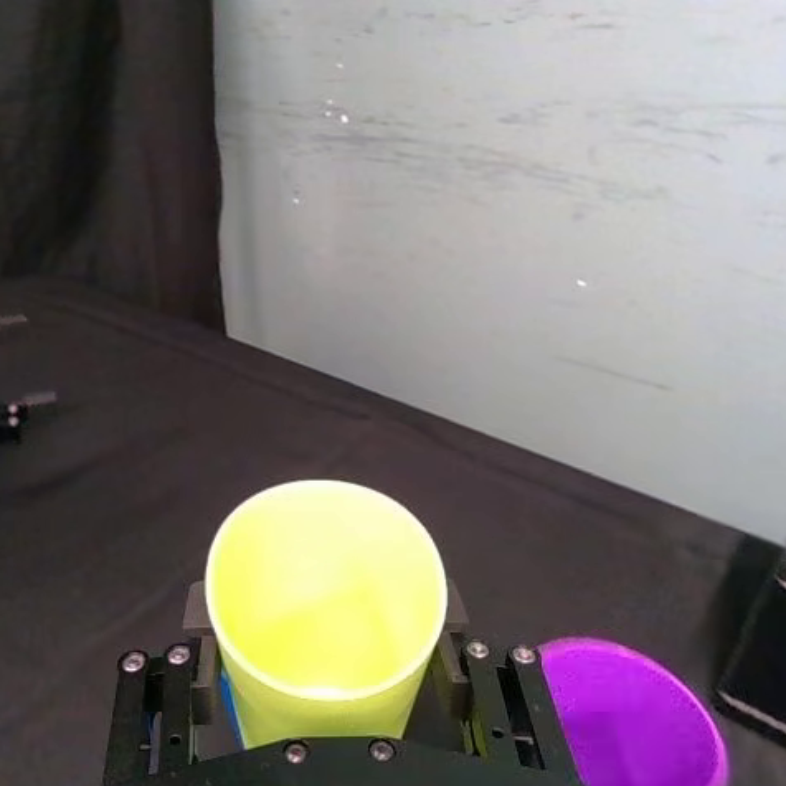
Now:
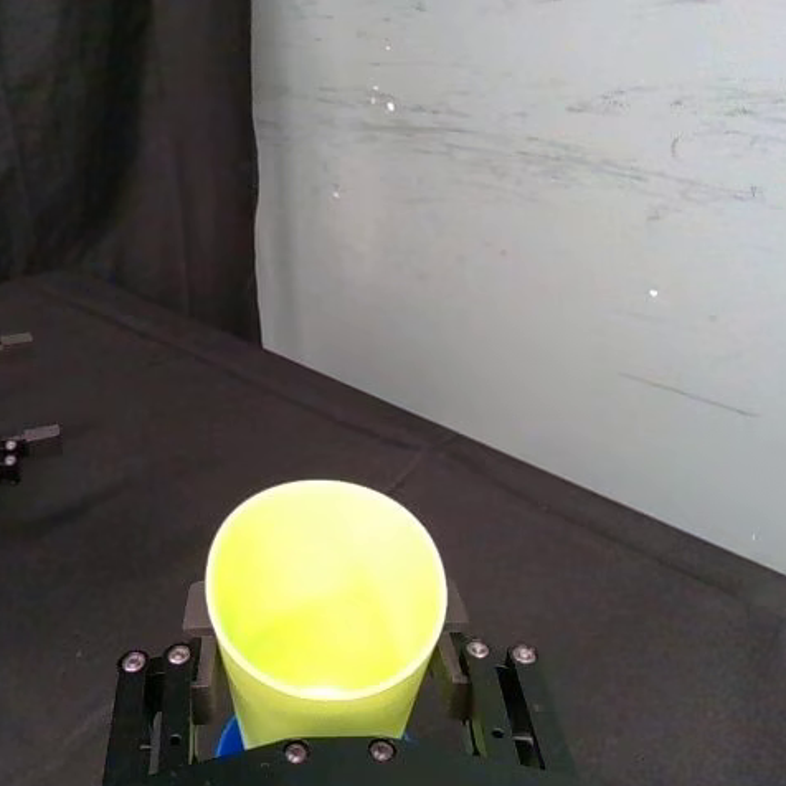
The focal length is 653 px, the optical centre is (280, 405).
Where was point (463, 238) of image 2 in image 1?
[413, 238]
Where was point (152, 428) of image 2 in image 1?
[132, 408]
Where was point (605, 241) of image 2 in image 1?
[537, 238]
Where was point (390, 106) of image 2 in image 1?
[344, 118]
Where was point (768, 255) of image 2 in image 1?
[674, 246]
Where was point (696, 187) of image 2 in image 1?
[611, 188]
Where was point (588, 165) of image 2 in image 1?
[520, 170]
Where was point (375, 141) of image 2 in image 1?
[331, 150]
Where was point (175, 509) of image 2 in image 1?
[157, 474]
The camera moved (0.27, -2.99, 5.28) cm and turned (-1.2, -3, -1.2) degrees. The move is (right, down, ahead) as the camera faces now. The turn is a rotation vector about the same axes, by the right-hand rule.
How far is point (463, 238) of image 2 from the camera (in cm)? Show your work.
Same point in image 1: (413, 238)
Lens distortion: small
With the camera's turn undone = (413, 238) rotated by (1.2, 3, 1.2) degrees = (454, 224)
Disparity in y = 224 - 238 = -14 px
Pixels from centre = 224 - 405 = -181 px
Depth = (focal length × move down - pixels from centre × move ahead) / disparity = (653 × (-2.99) - (-181) × 5.28) / (-14) = (-1952.47 - (-955.68)) / (-14) = -996.79 / (-14) = 71.2 cm
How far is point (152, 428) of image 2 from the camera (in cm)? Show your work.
Same point in image 1: (132, 408)
Lens distortion: small
With the camera's turn undone = (132, 408) rotated by (1.2, 3, 1.2) degrees = (168, 392)
Disparity in y = 392 - 428 = -36 px
Pixels from centre = 392 - 405 = -13 px
Depth = (focal length × move down - pixels from centre × move ahead) / disparity = (653 × (-2.99) - (-13) × 5.28) / (-36) = (-1952.47 - (-68.64)) / (-36) = -1883.83 / (-36) = 52.3 cm
